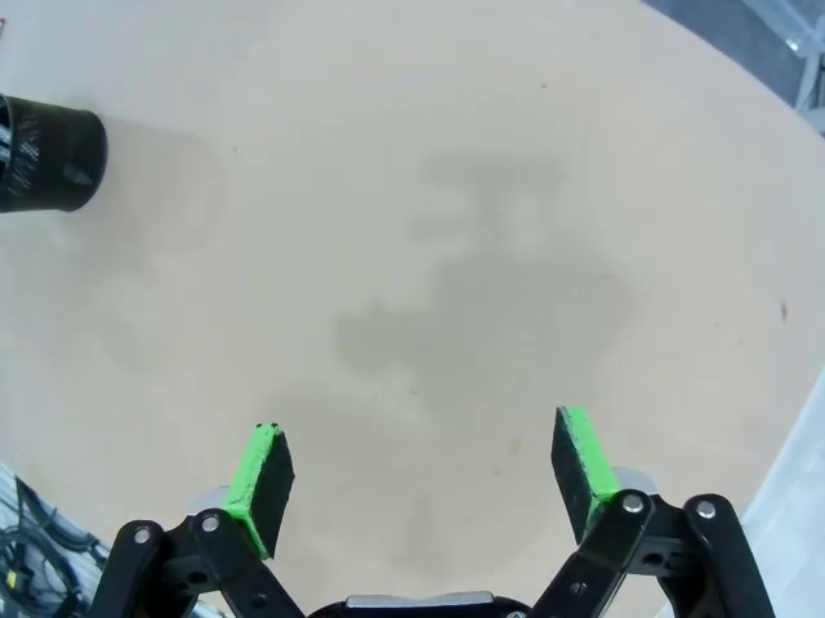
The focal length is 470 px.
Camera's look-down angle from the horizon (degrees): 79
